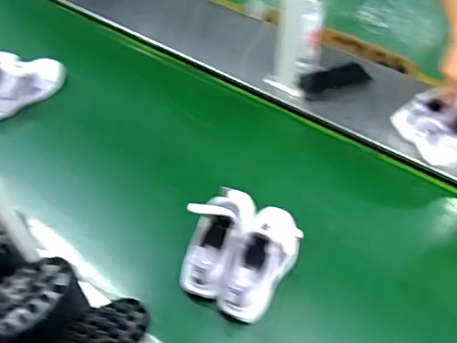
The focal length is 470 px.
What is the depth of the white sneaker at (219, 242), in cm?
77.1
